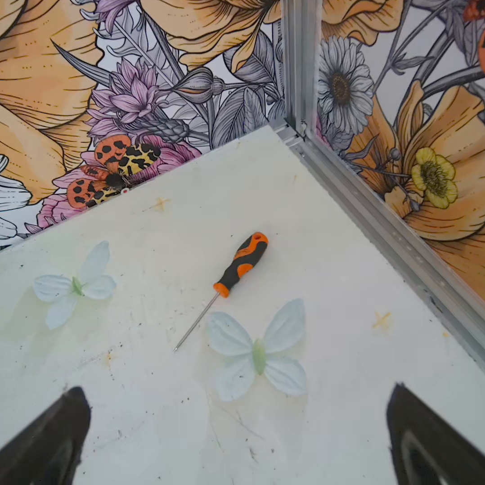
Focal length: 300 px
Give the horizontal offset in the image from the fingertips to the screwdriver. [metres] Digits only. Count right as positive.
0.017
